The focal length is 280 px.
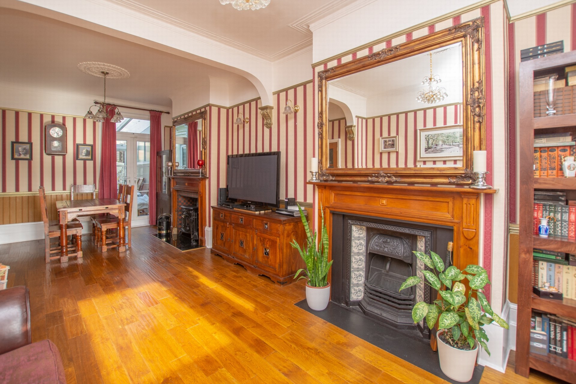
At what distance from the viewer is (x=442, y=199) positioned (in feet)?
6.45

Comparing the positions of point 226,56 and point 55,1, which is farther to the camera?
point 226,56

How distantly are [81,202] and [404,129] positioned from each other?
5.02 m

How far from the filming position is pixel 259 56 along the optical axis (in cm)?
377

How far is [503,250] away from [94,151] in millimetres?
6913

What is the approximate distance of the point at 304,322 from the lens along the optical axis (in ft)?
7.70

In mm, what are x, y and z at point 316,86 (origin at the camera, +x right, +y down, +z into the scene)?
(291, -1084, 2844)

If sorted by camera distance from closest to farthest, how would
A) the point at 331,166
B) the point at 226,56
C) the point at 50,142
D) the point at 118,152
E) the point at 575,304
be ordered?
the point at 575,304 → the point at 331,166 → the point at 226,56 → the point at 50,142 → the point at 118,152

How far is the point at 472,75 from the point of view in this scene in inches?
71.7

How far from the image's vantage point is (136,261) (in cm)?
396

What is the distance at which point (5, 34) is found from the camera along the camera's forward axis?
3.22 meters

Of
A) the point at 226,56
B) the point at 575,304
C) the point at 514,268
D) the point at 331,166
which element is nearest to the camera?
the point at 575,304

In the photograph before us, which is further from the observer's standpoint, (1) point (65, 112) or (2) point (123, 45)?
(1) point (65, 112)

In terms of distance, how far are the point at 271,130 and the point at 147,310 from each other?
2666 mm

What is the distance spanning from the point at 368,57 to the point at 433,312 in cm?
202

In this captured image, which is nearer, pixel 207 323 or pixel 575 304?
pixel 575 304

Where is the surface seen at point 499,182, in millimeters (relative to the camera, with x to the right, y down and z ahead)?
(1355, -60, 1769)

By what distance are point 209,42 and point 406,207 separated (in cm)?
288

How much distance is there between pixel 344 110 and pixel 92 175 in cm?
568

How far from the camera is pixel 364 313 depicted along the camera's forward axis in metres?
2.49

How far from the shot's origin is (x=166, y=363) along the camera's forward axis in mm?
1848

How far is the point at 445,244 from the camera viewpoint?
78.6 inches

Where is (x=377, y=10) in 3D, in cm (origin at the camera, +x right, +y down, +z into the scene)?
(76, -153, 234)
